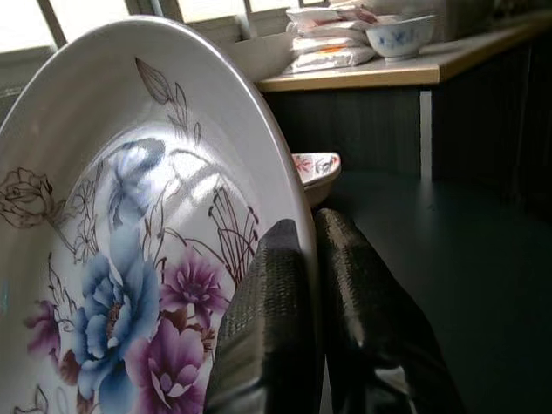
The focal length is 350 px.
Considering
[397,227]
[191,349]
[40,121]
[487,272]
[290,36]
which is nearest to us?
[191,349]

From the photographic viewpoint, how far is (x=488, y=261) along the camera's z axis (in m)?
0.356

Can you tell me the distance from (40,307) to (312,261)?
5.85 inches

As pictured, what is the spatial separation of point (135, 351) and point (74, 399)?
40mm

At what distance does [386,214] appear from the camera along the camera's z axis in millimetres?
485

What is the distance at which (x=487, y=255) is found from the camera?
365 mm

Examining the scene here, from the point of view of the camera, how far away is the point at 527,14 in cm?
89.5

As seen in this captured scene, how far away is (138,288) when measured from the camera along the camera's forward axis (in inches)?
5.22

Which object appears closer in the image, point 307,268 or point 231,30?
point 307,268

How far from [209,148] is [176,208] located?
26 millimetres

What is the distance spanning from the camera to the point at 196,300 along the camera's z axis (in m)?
0.121

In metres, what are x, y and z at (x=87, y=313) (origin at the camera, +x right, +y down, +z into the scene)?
(-0.078, 0.044, 0.146)

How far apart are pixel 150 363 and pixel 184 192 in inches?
2.42

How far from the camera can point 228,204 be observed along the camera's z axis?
0.390 ft

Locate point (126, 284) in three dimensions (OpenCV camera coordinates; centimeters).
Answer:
(-5.7, 3.0, 13.6)

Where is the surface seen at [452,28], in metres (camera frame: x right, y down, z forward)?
(0.375, -0.381, 0.747)

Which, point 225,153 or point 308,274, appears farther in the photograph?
point 225,153

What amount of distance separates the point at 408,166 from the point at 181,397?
0.535 meters

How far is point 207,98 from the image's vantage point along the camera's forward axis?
11.6 cm

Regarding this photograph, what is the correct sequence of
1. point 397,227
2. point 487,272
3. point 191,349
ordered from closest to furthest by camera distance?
point 191,349 → point 487,272 → point 397,227

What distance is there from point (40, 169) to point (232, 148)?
0.110 meters

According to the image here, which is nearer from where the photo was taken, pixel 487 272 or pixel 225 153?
pixel 225 153

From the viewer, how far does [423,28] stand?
563 mm
